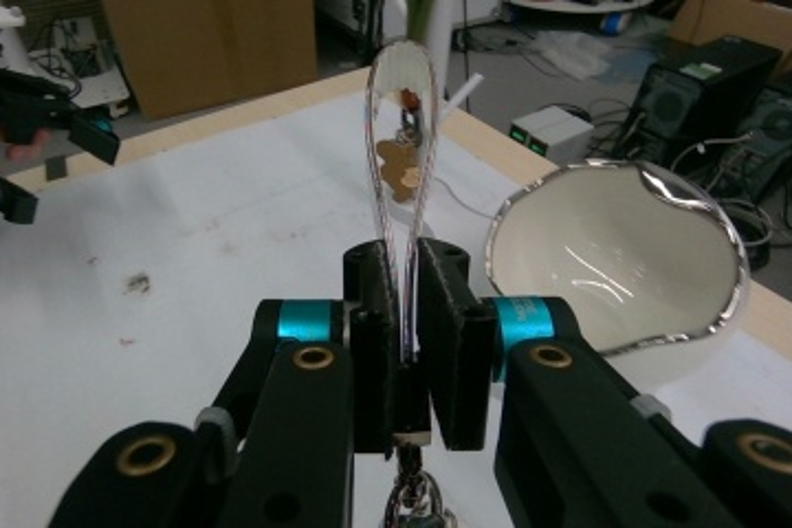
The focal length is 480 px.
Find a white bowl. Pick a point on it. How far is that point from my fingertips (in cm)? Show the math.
Where the fingertips would meet: pixel (389, 291), depth ≈ 11.2 cm
White bowl: pixel (612, 236), depth ≈ 30.7 cm
Forward = object depth - fingertip depth = 30.7 - 11.2 = 19.5 cm
Right of the fingertips ≈ 15.9 cm
Down from the fingertips ≈ -2.4 cm
Distance = sqrt(forward^2 + right^2 + down^2) = sqrt(19.5^2 + 15.9^2 + (-2.4)^2) = 25.3 cm
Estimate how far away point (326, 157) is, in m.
0.489
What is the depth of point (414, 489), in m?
0.080
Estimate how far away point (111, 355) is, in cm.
32.2
